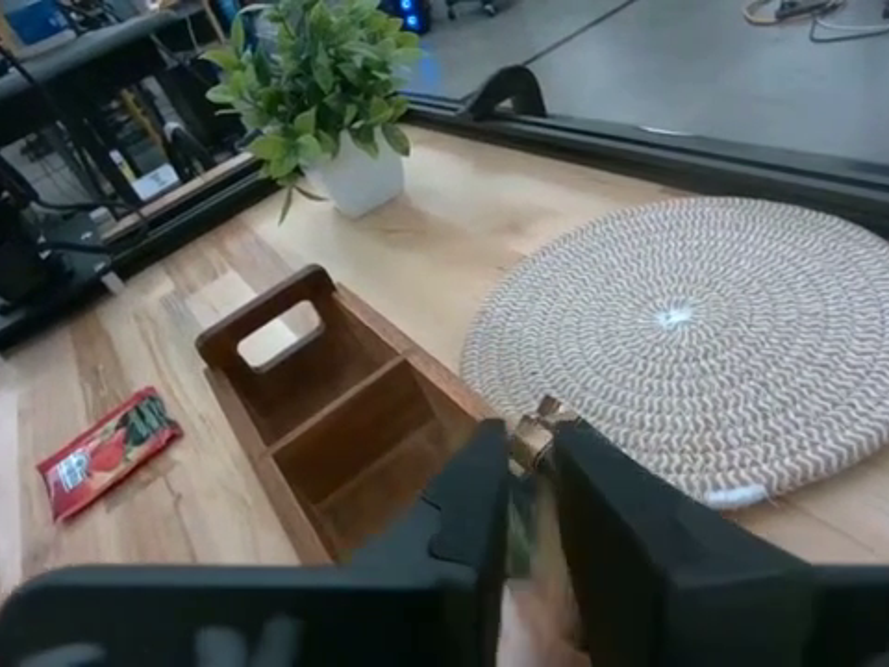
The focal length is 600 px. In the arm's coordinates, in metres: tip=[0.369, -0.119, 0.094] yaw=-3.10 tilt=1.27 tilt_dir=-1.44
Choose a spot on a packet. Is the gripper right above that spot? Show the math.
Packet: at (86, 469)
Spot straight below the gripper: below the image
Offset right in the image ~ -0.263 m
Offset up in the image ~ 0.137 m
Image right, in the arm's axes = (cos(yaw), sin(yaw)) = (cos(-3.10), sin(-3.10)) = (-0.999, -0.042)
Image up, in the arm's axes = (-sin(yaw), cos(yaw)) = (0.042, -0.999)
Move = offset right * image right + offset up * image up = -0.263 * (-0.999, -0.042) + 0.137 * (0.042, -0.999) = (0.268, -0.126) m
Goal = tip + move = (0.369, -0.119) + (0.268, -0.126) = (0.637, -0.245) m
Length of the move = sqrt(0.268**2 + (-0.126)**2) = 0.296 m
Lined up (within 0.02 m)? 0.296 >= 0.02, so no
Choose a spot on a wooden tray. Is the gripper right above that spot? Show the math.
Wooden tray: at (352, 414)
Spot straight below the gripper: below the image
Offset right in the image ~ -0.081 m
Offset up in the image ~ 0.095 m
Image right, in the arm's axes = (cos(yaw), sin(yaw)) = (cos(-3.10), sin(-3.10)) = (-0.999, -0.042)
Image up, in the arm's axes = (-sin(yaw), cos(yaw)) = (0.042, -0.999)
Move = offset right * image right + offset up * image up = -0.081 * (-0.999, -0.042) + 0.095 * (0.042, -0.999) = (0.085, -0.092) m
Goal = tip + move = (0.369, -0.119) + (0.085, -0.092) = (0.454, -0.211) m
Length of the move = sqrt(0.085**2 + (-0.092)**2) = 0.125 m
Lined up (within 0.02 m)? 0.125 >= 0.02, so no
